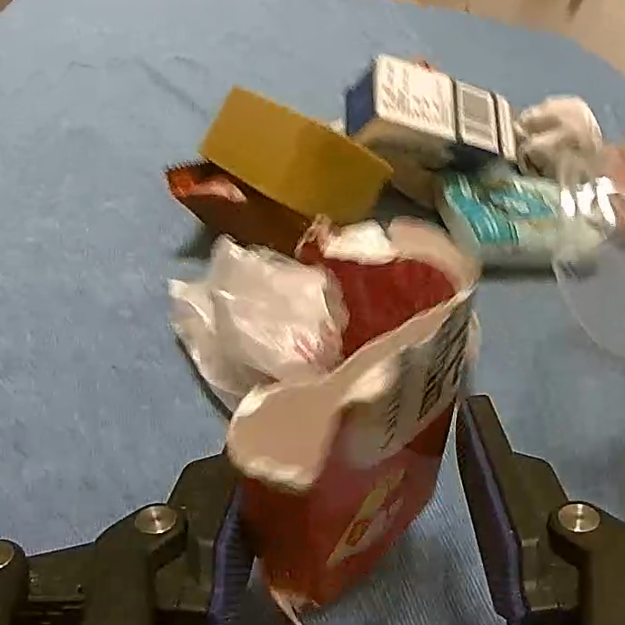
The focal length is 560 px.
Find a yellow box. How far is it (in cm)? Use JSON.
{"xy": [281, 151], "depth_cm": 18.7}
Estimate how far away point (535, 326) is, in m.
0.220
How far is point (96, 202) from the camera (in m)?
0.217
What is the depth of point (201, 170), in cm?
19.9
